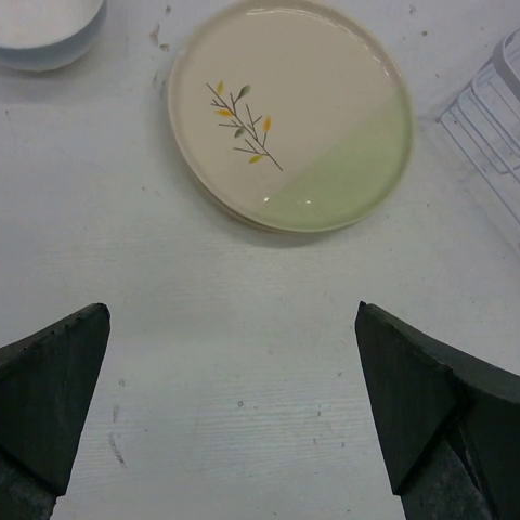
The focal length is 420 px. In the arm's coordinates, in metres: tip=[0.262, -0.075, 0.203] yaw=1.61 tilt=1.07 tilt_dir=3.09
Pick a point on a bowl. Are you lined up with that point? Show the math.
Bowl: at (23, 28)
Where the gripper would land, going straight down: (196, 348)
Error right in the picture ≈ -0.154 m
Error up in the picture ≈ 0.259 m
Picture right, in the arm's axes = (cos(yaw), sin(yaw)) = (cos(1.61), sin(1.61)) = (-0.039, 0.999)
Picture up, in the arm's axes = (-sin(yaw), cos(yaw)) = (-0.999, -0.039)
Move = error right · picture right + error up · picture up = -0.154 · (-0.039, 0.999) + 0.259 · (-0.999, -0.039) = (-0.253, -0.164) m
Goal = tip + move = (0.262, -0.075) + (-0.253, -0.164) = (0.009, -0.239) m
Distance to move = √((-0.253)² + (-0.164)²) = 0.302 m
Lined up (within 0.02 m)? 0.302 ≥ 0.02, so no
